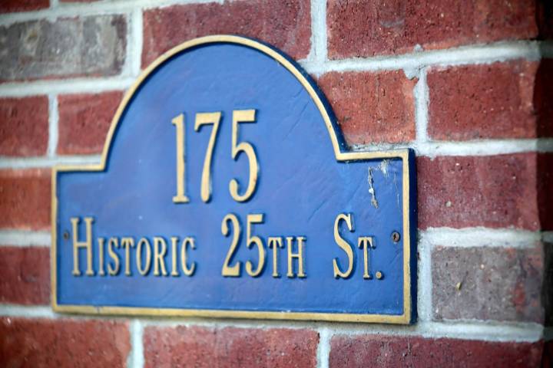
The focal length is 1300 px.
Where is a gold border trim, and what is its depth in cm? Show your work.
Location: (244, 313)
Edges: (54, 175), (407, 231)
Span in the image = sqrt((407 - 54)^2 + (231 - 175)^2) = 357 px
Real span ≈ 29.8 cm
Distance from the camera = focal length * real span / span in the image = 1300 * 29.8 / 357 = 108.5 cm
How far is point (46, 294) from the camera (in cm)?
119.6
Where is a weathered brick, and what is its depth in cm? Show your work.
Location: (478, 192)
Edges: (418, 192), (536, 193)
Span in the image = sqrt((536 - 418)^2 + (193 - 192)^2) = 118 px
Real span ≈ 9.3 cm
Distance from the camera = focal length * real span / span in the image = 1300 * 9.3 / 118 = 102.5 cm
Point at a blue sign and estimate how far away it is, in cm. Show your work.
Location: (233, 202)
Edges: (55, 183), (415, 217)
Span in the image = sqrt((415 - 55)^2 + (217 - 183)^2) = 362 px
Real span ≈ 30.8 cm
Distance from the camera = focal length * real span / span in the image = 1300 * 30.8 / 362 = 110.6 cm
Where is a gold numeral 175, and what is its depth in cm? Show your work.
Location: (210, 152)
Edges: (202, 200), (233, 111)
Span in the image = sqrt((233 - 202)^2 + (200 - 111)^2) = 94 px
Real span ≈ 8.1 cm
Distance from the camera = focal length * real span / span in the image = 1300 * 8.1 / 94 = 112.0 cm
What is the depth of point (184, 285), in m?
1.127
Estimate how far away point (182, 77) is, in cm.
113.8
